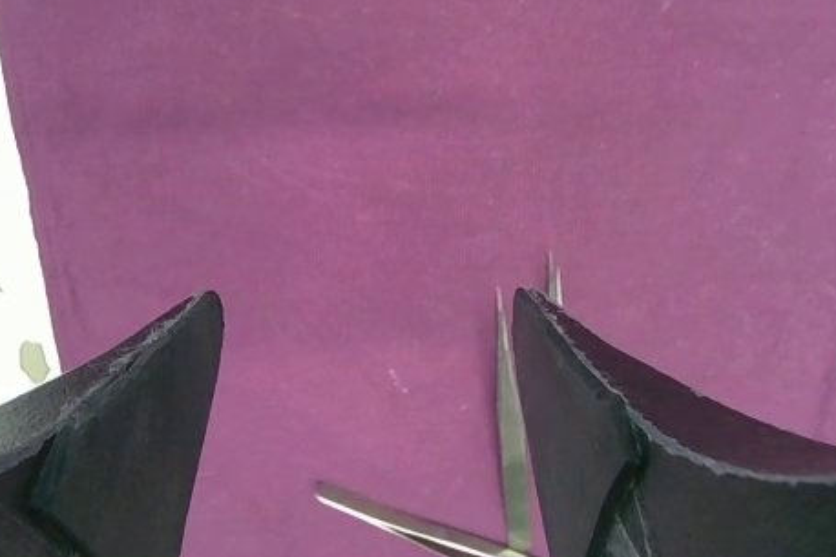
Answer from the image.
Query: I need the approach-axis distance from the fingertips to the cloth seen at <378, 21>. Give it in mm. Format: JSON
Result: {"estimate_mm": 116}
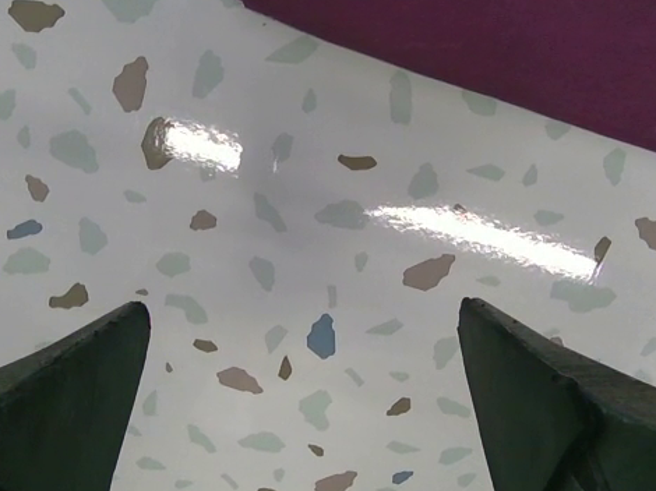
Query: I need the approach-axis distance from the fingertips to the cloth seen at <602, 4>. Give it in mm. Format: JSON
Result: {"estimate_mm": 90}
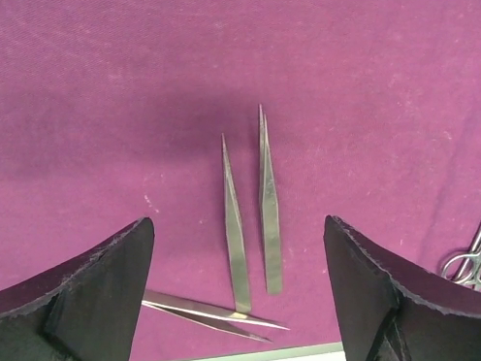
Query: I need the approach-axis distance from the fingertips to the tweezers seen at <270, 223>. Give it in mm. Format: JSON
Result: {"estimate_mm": 38}
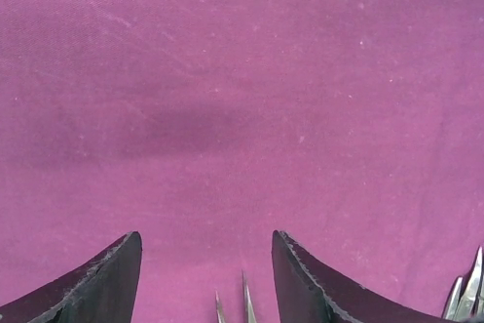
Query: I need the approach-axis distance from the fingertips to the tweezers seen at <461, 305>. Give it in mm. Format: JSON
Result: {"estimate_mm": 34}
